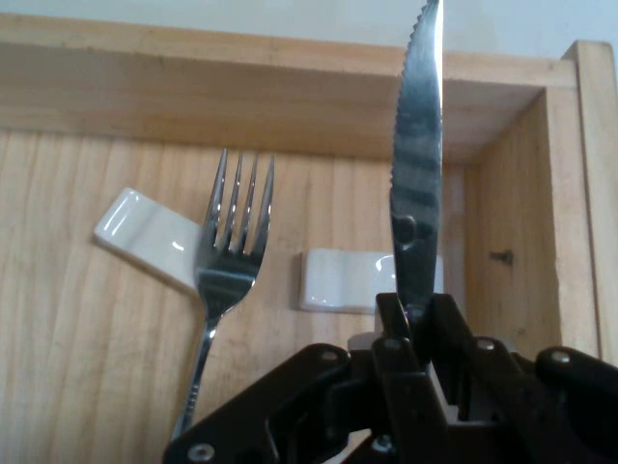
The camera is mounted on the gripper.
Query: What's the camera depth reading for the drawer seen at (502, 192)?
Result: Approximately 0.300 metres.
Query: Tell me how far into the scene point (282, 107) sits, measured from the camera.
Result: Looks like 0.296 metres.
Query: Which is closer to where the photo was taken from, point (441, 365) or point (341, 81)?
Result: Point (441, 365) is nearer the lens.
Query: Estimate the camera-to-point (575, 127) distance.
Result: About 0.258 metres from the camera.
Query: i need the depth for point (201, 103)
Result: I'd say 0.298 metres.
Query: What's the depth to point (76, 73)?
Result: Somewhere near 0.280 metres.
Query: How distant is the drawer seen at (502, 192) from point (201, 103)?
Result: Somewhere around 0.160 metres.
